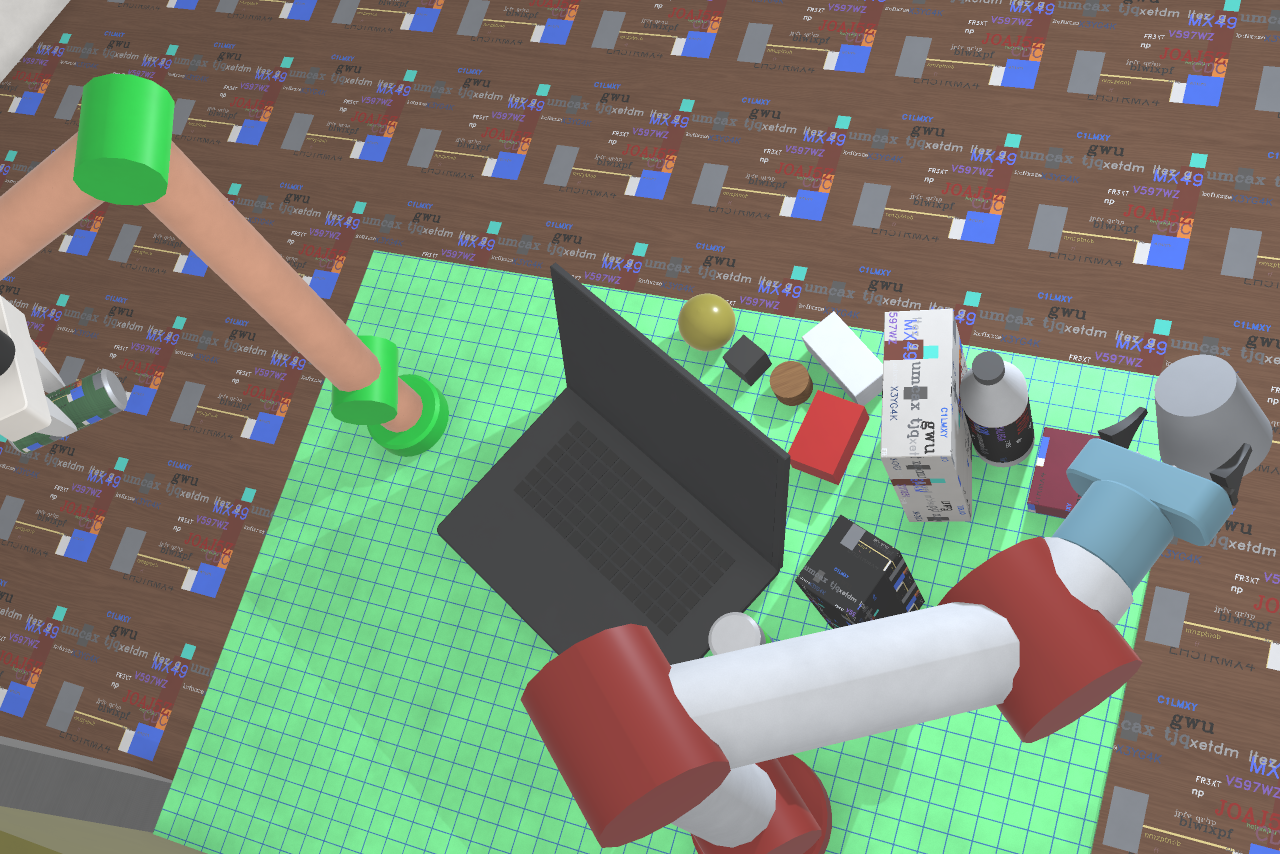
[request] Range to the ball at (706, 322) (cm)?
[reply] 167 centimetres from the camera.
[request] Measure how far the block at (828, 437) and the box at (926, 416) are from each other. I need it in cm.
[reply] Best guess: 22 centimetres.
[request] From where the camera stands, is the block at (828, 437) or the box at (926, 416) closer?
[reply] I'd say the box.
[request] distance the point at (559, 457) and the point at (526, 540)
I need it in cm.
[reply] 10 centimetres
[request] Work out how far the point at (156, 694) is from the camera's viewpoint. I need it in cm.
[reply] The camera is 269 centimetres from the point at (156, 694).
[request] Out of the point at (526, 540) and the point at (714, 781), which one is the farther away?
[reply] The point at (526, 540) is further away.
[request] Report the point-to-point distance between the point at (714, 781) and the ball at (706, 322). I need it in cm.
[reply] 71 centimetres
